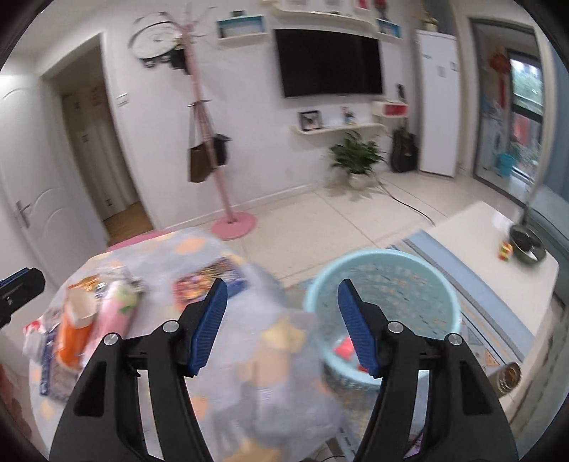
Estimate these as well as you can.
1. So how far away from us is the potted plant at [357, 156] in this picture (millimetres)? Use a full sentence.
Looking through the camera, the potted plant at [357, 156] is about 1718 mm away.
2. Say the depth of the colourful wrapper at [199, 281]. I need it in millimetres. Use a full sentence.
Seen from the camera, the colourful wrapper at [199, 281] lies at a depth of 262 mm.
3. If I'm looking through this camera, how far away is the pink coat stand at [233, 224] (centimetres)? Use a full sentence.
The estimated depth of the pink coat stand at [233, 224] from the camera is 170.2 cm.
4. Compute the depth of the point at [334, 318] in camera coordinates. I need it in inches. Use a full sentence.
From the lens, the point at [334, 318] is about 16.9 in away.
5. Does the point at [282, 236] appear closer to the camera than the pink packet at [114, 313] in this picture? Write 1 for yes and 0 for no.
0
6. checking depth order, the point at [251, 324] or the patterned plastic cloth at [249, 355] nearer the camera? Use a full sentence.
In the depth comparison of the point at [251, 324] and the patterned plastic cloth at [249, 355], the closer one is the patterned plastic cloth at [249, 355].
